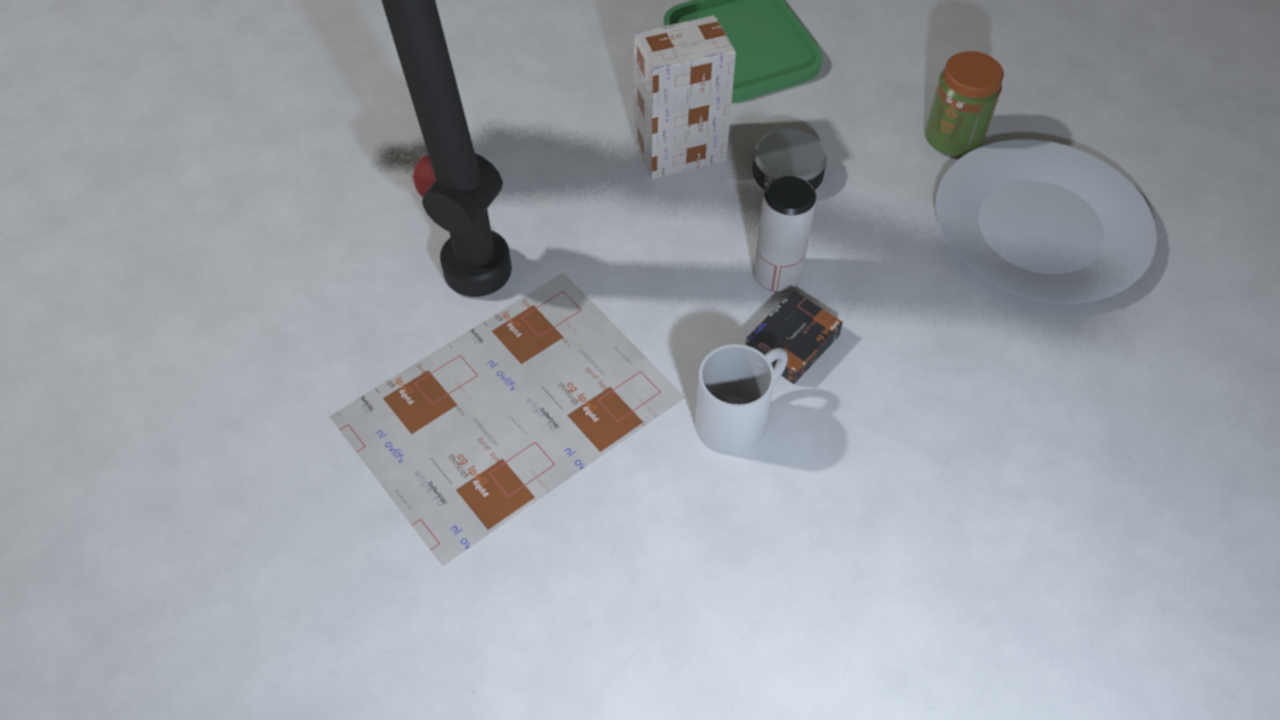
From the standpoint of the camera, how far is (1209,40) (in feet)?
4.769

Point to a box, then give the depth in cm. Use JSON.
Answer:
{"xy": [682, 95], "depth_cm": 122.2}

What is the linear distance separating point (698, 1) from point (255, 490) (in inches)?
33.34

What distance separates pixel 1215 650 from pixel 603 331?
2.150ft

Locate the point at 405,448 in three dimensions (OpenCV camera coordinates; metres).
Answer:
(-0.234, 0.088, 1.113)

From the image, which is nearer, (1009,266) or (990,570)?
(990,570)

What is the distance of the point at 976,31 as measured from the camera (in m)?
1.464

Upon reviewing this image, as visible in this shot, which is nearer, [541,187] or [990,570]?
[990,570]

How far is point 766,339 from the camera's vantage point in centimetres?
115.4

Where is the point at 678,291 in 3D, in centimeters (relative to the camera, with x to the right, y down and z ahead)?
(4.2, -7.5, 122.3)

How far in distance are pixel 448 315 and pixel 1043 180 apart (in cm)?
70.8

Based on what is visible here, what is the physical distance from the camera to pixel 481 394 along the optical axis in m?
1.148

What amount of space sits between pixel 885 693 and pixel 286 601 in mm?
546

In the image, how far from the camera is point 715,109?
1256 millimetres

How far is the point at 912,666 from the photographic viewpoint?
3.243 feet

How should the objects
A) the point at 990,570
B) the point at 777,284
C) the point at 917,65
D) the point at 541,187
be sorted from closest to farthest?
1. the point at 990,570
2. the point at 777,284
3. the point at 541,187
4. the point at 917,65

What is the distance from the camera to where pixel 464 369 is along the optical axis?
1165 millimetres

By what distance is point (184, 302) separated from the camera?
3.987 feet
